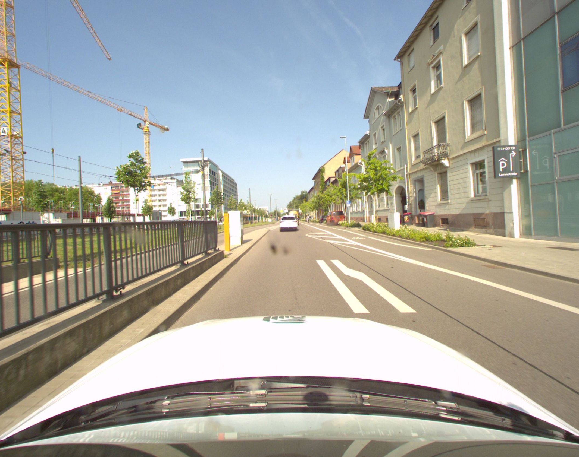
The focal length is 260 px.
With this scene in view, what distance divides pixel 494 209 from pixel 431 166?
6013 millimetres

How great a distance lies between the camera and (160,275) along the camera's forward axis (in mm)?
5037

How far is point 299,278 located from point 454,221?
15244 millimetres

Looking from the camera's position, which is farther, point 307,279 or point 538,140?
point 538,140

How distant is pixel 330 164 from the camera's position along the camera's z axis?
243ft

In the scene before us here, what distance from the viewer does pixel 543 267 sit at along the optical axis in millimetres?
7256

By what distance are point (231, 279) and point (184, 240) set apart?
1.56 meters

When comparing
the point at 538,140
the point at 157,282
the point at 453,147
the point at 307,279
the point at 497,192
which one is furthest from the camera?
the point at 453,147

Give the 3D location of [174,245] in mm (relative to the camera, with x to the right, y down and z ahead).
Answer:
(-2404, 337, 5394)

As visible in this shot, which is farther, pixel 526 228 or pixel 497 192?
pixel 497 192

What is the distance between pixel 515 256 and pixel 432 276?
414 centimetres

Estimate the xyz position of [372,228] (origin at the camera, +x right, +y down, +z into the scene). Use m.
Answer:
(6.41, -0.01, 20.75)

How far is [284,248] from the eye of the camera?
41.8 feet

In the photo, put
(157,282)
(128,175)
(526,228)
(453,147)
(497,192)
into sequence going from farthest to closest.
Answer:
1. (453,147)
2. (128,175)
3. (497,192)
4. (526,228)
5. (157,282)

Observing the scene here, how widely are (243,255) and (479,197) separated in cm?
1371

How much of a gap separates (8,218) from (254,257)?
5376 centimetres

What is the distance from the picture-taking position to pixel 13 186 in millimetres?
44897

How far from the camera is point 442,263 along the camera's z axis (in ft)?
28.1

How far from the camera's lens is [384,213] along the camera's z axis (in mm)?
29855

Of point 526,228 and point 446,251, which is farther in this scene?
point 526,228

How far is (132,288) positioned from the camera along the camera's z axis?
3990mm

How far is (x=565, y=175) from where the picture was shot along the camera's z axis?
10841mm

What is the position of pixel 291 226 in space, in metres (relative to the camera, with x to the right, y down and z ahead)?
(0.16, -0.21, 24.73)
